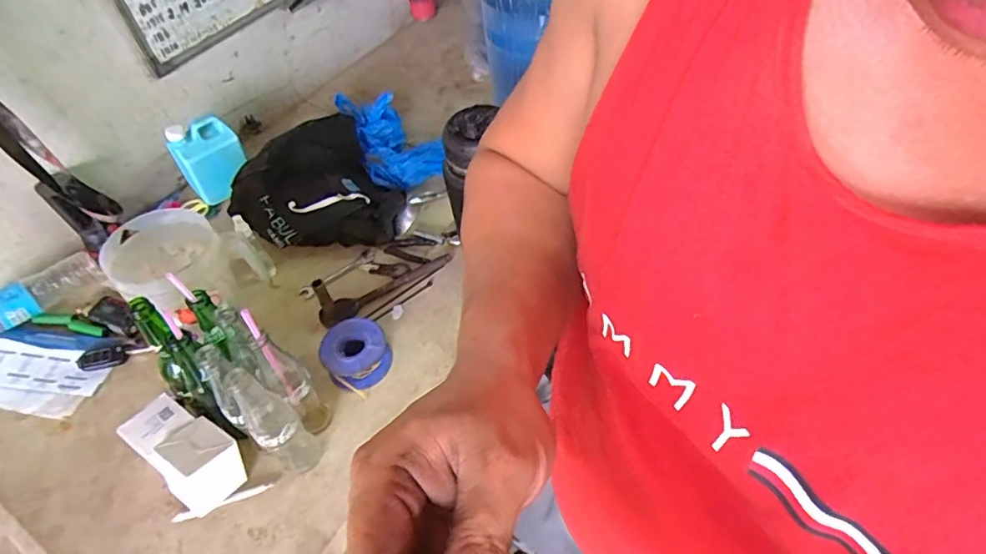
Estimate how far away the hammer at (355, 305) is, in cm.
90.3
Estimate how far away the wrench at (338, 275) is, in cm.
97.0
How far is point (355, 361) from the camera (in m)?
0.802
